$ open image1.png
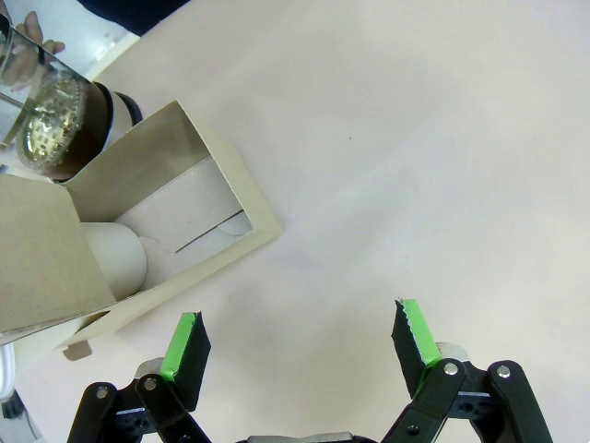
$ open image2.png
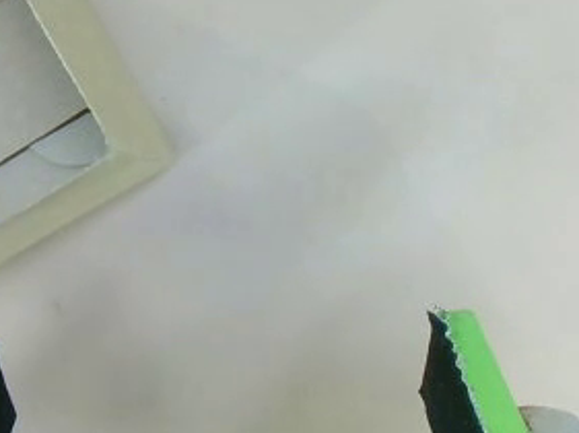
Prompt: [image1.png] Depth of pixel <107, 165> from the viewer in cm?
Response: The camera sees pixel <107, 165> at a depth of 18.2 cm.

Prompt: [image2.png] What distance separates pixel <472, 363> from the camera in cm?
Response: From the lens, pixel <472, 363> is about 12.3 cm away.

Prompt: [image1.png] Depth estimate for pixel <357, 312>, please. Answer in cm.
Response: Pixel <357, 312> sits 23.1 cm from the camera.

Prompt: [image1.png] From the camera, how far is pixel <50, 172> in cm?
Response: From where the picture was taken, pixel <50, 172> is about 20.2 cm away.

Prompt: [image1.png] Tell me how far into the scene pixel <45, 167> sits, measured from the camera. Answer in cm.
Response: The estimated depth of pixel <45, 167> from the camera is 19.4 cm.

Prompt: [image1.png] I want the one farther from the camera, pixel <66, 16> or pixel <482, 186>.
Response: Of the pair pixel <66, 16> and pixel <482, 186>, the one farther out is pixel <66, 16>.

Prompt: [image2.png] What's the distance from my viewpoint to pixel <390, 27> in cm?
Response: The camera depth at pixel <390, 27> is 23.7 cm.

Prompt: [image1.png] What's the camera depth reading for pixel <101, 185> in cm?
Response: The depth of pixel <101, 185> is 19.9 cm.

